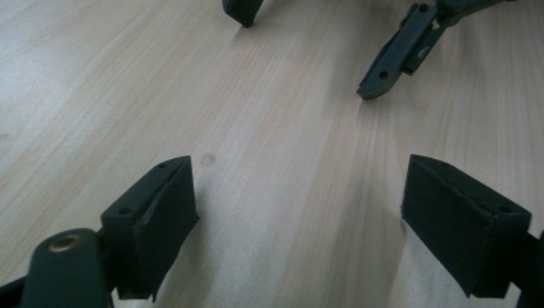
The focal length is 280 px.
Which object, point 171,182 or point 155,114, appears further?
point 155,114

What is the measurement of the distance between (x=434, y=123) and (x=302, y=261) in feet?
0.30

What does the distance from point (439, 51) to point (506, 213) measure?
131 mm

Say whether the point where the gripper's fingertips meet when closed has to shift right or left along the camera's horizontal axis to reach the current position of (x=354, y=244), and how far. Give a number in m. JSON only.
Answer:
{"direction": "right", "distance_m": 0.020}

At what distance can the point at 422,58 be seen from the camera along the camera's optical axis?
0.11m

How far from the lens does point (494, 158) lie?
12.3 centimetres

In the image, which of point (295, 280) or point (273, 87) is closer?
point (295, 280)

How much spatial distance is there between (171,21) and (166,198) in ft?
0.42

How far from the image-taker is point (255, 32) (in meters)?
0.16

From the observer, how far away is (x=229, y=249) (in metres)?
0.10

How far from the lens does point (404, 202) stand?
0.332 ft

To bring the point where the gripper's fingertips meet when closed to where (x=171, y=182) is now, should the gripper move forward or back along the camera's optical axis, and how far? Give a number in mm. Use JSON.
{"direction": "back", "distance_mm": 39}

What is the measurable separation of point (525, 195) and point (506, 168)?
0.042 feet

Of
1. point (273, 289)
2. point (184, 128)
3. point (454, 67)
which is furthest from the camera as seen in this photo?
point (454, 67)

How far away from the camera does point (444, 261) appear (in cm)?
7.5

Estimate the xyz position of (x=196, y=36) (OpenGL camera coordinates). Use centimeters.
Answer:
(-4.2, 6.5, -15.3)

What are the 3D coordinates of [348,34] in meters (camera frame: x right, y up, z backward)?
(0.044, 0.070, -0.162)

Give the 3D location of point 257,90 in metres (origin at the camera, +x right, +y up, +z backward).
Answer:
(-0.007, 0.031, -0.136)

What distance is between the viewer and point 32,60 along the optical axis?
0.14 metres

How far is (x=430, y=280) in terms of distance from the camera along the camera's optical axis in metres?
0.10

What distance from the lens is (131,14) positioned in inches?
6.28

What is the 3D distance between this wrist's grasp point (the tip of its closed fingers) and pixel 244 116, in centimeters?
3.6

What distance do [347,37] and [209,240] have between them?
0.13 meters

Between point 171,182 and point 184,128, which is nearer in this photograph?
point 171,182

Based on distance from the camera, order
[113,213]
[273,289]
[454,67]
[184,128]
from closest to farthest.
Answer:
[113,213]
[273,289]
[184,128]
[454,67]

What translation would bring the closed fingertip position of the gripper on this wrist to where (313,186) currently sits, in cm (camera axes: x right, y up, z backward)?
(0.7, -0.6, 0.2)
